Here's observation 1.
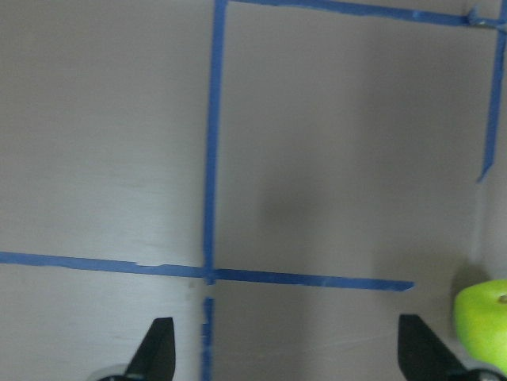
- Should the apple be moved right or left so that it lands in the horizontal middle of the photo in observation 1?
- Left
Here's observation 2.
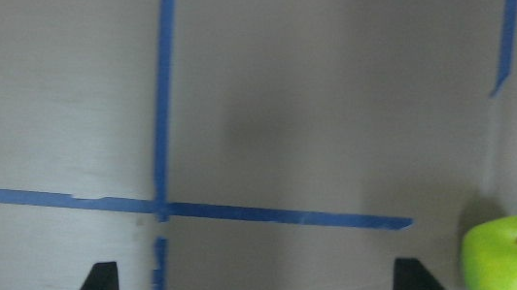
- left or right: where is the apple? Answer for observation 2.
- Right
